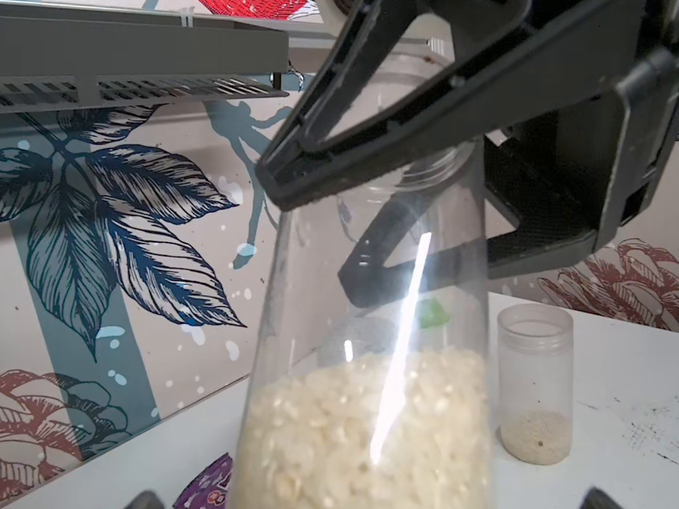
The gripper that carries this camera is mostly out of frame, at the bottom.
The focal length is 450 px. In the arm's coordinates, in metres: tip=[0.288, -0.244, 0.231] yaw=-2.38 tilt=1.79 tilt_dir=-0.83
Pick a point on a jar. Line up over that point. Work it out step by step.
Jar: at (362, 505)
Where the gripper would land: (366, 507)
Offset right in the picture ≈ 0.002 m
Offset up in the picture ≈ -0.018 m
Picture right, in the arm's axes = (cos(yaw), sin(yaw)) = (cos(-2.38), sin(-2.38)) = (-0.724, -0.690)
Picture up, in the arm's axes = (-sin(yaw), cos(yaw)) = (0.690, -0.724)
Move = offset right × picture right + offset up × picture up = 0.002 × (-0.724, -0.690) + (-0.018) × (0.690, -0.724) = (-0.014, 0.012) m
Goal = tip + move = (0.288, -0.244) + (-0.014, 0.012) = (0.274, -0.232) m
Distance to move = √((-0.014)² + 0.012²) = 0.018 m
Lined up to begin with (within 0.02 m)? 0.018 < 0.02, so yes
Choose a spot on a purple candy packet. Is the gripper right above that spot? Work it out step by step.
Purple candy packet: at (202, 499)
Where the gripper would land: (366, 507)
Offset right in the picture ≈ -0.166 m
Offset up in the picture ≈ 0.252 m
Picture right, in the arm's axes = (cos(yaw), sin(yaw)) = (cos(-2.38), sin(-2.38)) = (-0.724, -0.690)
Picture up, in the arm's axes = (-sin(yaw), cos(yaw)) = (0.690, -0.724)
Move = offset right × picture right + offset up × picture up = -0.166 × (-0.724, -0.690) + 0.252 × (0.690, -0.724) = (0.294, -0.068) m
Goal = tip + move = (0.288, -0.244) + (0.294, -0.068) = (0.582, -0.312) m
Distance to move = √(0.294² + (-0.068)²) = 0.302 m
Lined up (within 0.02 m)? 0.302 ≥ 0.02, so no
